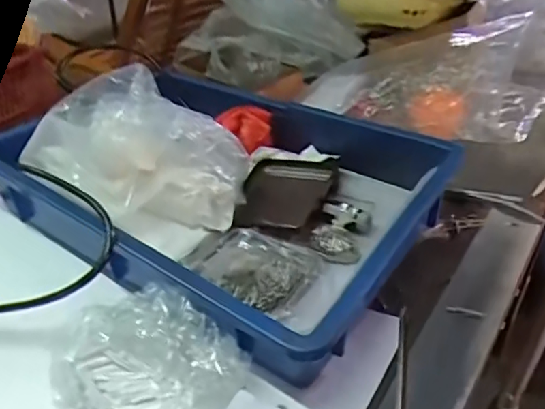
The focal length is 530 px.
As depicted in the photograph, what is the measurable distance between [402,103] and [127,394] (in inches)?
18.27

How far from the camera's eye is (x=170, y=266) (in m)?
0.41

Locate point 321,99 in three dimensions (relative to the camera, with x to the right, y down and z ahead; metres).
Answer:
(0.071, -0.152, 0.772)

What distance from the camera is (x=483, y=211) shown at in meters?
0.60

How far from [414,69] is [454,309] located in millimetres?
355

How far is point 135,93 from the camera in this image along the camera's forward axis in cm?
52.3

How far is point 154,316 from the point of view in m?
0.40

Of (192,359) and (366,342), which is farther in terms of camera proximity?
(366,342)

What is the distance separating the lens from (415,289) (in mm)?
500

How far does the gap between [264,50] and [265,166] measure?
39.8 cm

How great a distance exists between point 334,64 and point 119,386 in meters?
0.68

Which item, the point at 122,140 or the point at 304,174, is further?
the point at 304,174

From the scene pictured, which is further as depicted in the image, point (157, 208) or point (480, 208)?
point (480, 208)

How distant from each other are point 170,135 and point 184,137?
1.3cm

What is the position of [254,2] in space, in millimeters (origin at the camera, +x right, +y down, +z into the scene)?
(-33, -373, 983)

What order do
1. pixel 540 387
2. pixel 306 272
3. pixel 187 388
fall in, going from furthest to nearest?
pixel 540 387 > pixel 306 272 > pixel 187 388

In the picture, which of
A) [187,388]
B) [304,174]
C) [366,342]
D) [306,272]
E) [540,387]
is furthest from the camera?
[540,387]

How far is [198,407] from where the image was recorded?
0.37 m

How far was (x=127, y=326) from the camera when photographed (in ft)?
1.37

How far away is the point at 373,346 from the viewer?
43.0cm

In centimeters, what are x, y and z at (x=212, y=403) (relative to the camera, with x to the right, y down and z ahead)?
(-4.1, 13.8, 36.9)

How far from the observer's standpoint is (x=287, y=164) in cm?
61.0

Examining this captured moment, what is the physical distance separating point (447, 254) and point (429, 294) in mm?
48
